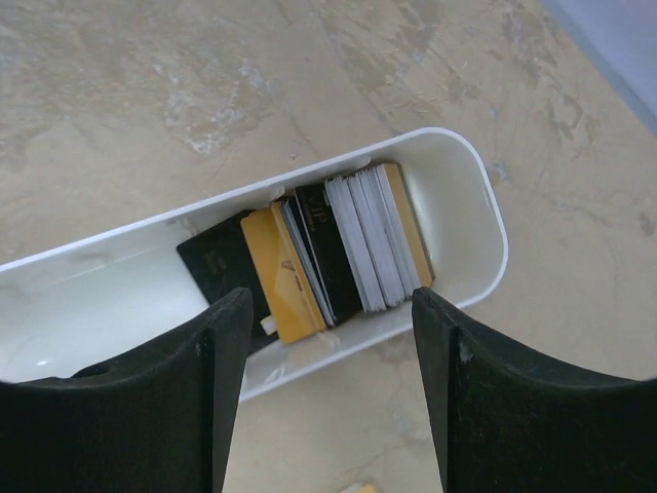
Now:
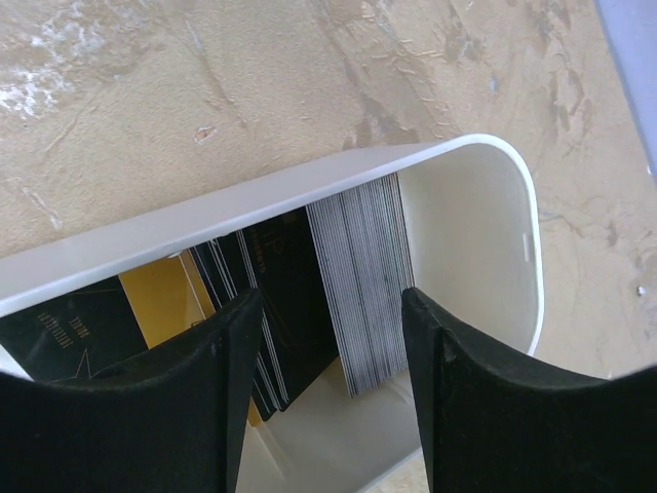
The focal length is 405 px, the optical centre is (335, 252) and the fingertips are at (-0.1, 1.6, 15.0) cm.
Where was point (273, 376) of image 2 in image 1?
[327, 303]
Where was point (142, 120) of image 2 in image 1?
[260, 153]
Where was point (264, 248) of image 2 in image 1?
[313, 217]
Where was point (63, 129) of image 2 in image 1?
[223, 159]
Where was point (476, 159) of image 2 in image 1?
[439, 145]
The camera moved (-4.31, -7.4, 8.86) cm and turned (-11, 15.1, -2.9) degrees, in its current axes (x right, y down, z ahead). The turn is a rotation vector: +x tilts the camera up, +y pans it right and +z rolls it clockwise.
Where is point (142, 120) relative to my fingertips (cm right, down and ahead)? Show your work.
In image 1: (260, 153)
Lens distortion: small
Corrected for the turn = (260, 153) rotated by (11, -15.1, 2.9) degrees = (139, 44)
Shift in y = 44 - 120 = -76 px
Pixels from centre = 44 - 252 = -208 px
Depth = (focal length · move down - pixels from centre · move ahead) / shift = (405 · (-7.4) - (-208) · 8.86) / (-76) = (-2997 - (-1842.88)) / (-76) = -1154.12 / (-76) = 15.2 cm
Right of the camera = (x - centre x) · depth / focal length = (142 - 335) · 15.2 / 405 = -7.2 cm
Down from the camera = (y - centre y) · depth / focal length = (120 - 252) · 15.2 / 405 = -5.0 cm
From the fingertips = (right, down, depth) - fingertips = (-7.2, -5.0, 15.2) - (-0.1, 1.6, 15.0) = (-7.1, -6.6, 0.2) cm
Is that point where the fingertips would close? no
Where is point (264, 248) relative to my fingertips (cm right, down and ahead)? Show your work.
In image 1: (313, 217)
Lens distortion: small
Corrected for the turn = (313, 217) rotated by (11, -15.1, 2.9) degrees = (203, 128)
Shift in y = 128 - 248 = -120 px
Pixels from centre = 128 - 252 = -124 px
Depth = (focal length · move down - pixels from centre · move ahead) / shift = (405 · (-7.4) - (-124) · 8.86) / (-120) = (-2997 - (-1098.64)) / (-120) = -1898.36 / (-120) = 15.8 cm
Right of the camera = (x - centre x) · depth / focal length = (264 - 335) · 15.8 / 405 = -2.8 cm
Down from the camera = (y - centre y) · depth / focal length = (248 - 252) · 15.8 / 405 = -0.2 cm
From the fingertips = (right, down, depth) - fingertips = (-2.8, -0.2, 15.8) - (-0.1, 1.6, 15.0) = (-2.7, -1.8, 0.8) cm
Is that point where the fingertips would close? no
